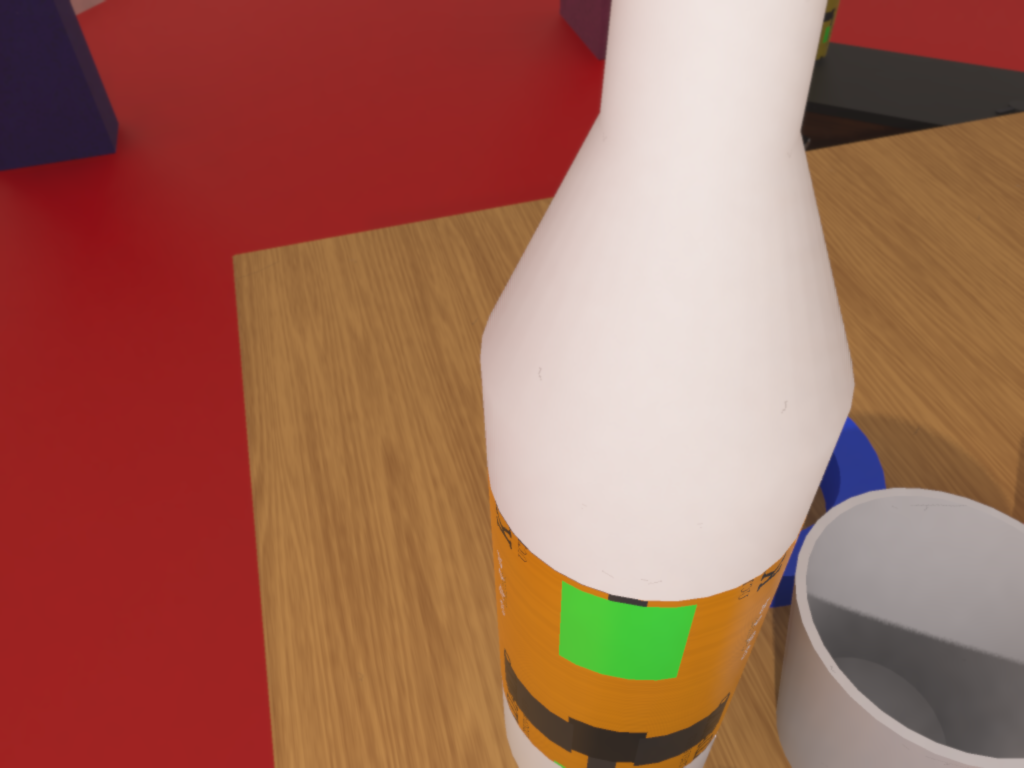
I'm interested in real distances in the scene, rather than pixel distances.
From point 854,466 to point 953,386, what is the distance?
10.7 cm

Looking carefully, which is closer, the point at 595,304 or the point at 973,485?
the point at 595,304

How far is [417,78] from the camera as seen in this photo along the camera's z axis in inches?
87.81

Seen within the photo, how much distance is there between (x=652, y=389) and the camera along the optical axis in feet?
0.446

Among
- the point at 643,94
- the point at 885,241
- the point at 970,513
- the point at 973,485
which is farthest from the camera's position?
the point at 885,241

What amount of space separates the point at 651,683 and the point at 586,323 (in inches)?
4.08

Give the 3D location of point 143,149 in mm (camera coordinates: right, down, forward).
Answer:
(-902, -574, 1993)

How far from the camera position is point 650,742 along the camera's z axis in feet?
0.736

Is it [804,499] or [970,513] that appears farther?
[970,513]

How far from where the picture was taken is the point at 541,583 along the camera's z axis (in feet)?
0.600

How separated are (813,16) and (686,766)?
220mm

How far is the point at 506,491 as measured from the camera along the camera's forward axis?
17.4 centimetres

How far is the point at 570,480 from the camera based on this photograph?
150 mm

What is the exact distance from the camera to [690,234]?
12.5 cm

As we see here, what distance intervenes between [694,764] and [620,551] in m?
0.138

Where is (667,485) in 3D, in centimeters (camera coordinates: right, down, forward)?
(2.7, 1.8, 14.2)

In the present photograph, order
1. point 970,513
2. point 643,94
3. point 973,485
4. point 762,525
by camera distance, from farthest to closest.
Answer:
point 973,485, point 970,513, point 762,525, point 643,94

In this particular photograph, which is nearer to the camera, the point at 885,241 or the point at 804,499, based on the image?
the point at 804,499

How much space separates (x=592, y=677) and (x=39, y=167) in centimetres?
217.0

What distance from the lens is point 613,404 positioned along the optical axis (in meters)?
0.139

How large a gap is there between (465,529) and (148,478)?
3.531 feet

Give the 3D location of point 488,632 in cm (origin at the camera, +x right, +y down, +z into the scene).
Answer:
(-0.9, 10.0, 32.6)

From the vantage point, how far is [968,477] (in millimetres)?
375
